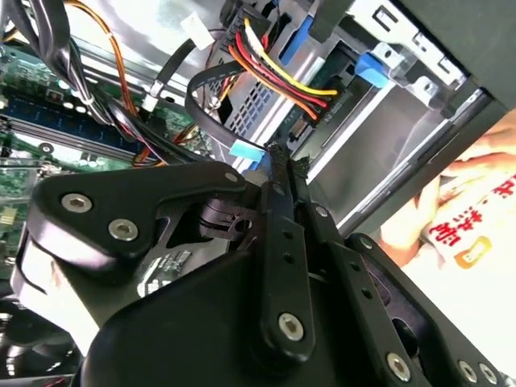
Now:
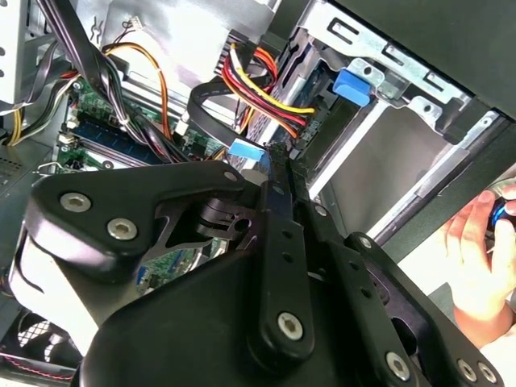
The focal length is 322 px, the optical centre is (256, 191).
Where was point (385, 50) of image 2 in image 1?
[415, 37]
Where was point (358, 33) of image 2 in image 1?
[397, 21]
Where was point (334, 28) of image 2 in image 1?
[378, 15]
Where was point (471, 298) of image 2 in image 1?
[398, 233]
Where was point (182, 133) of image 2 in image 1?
[151, 110]
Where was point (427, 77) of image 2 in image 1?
[440, 62]
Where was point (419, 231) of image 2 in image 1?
[408, 193]
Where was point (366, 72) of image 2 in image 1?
[386, 55]
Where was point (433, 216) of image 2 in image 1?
[421, 179]
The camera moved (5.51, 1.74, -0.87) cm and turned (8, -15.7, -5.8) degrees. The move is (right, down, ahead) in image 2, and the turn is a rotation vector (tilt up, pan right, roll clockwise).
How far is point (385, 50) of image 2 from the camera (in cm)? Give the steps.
In image 1: (415, 37)
Lens distortion: small
Corrected for the turn = (415, 37) rotated by (-8, 15.7, 5.8) degrees = (547, 88)
Shift in x = 547 - 385 = 162 px
Pixels from centre = 547 - 256 = 291 px
Depth = (focal length × move right - pixels from centre × move ahead) / shift = (322 × 5.51 - 291 × (-0.87)) / 162 = (1774.22 - (-253.17)) / 162 = 2027.39 / 162 = 12.5 cm
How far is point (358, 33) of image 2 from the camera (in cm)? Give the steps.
In image 1: (397, 21)
Lens distortion: small
Corrected for the turn = (397, 21) rotated by (-8, 15.7, 5.8) degrees = (523, 71)
Shift in x = 523 - 358 = 165 px
Pixels from centre = 523 - 256 = 267 px
Depth = (focal length × move right - pixels from centre × move ahead) / shift = (322 × 5.51 - 267 × (-0.87)) / 165 = (1774.22 - (-232.29)) / 165 = 2006.51 / 165 = 12.2 cm
